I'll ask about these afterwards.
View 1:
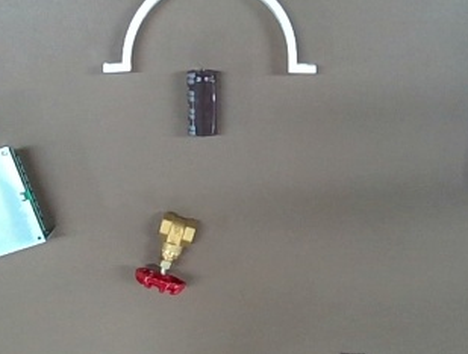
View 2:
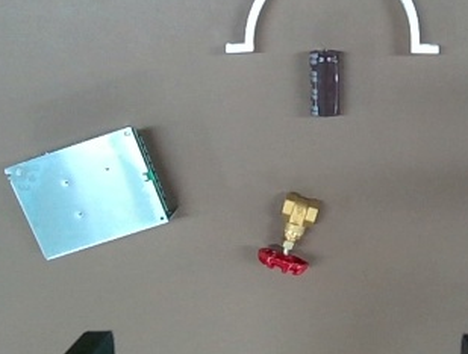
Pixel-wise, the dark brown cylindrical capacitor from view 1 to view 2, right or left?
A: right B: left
A
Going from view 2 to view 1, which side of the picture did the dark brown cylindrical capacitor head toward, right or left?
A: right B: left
B
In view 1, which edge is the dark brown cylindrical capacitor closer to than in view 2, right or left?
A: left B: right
A
